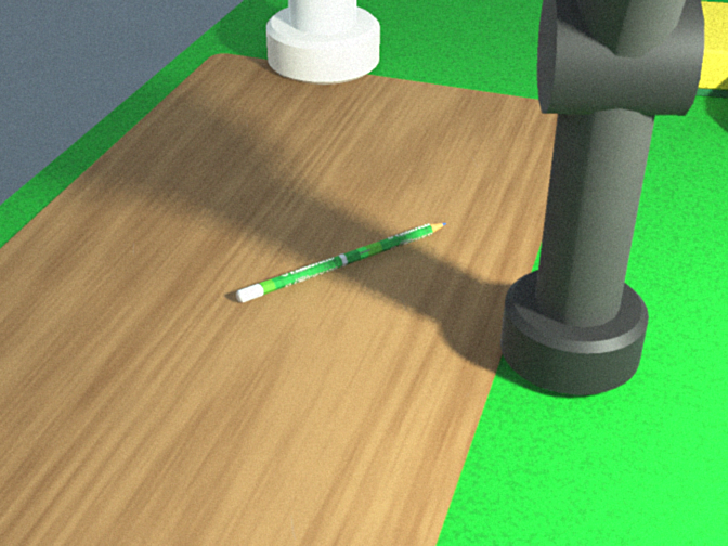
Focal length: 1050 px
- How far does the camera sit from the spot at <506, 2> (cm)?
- roughly 96 centimeters
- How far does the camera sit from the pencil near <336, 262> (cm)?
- roughly 61 centimeters
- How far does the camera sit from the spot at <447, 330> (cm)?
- roughly 57 centimeters
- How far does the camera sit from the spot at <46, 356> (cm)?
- roughly 55 centimeters
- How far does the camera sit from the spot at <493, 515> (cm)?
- roughly 47 centimeters
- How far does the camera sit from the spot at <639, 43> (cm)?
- roughly 42 centimeters
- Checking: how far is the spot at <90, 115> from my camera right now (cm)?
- roughly 221 centimeters
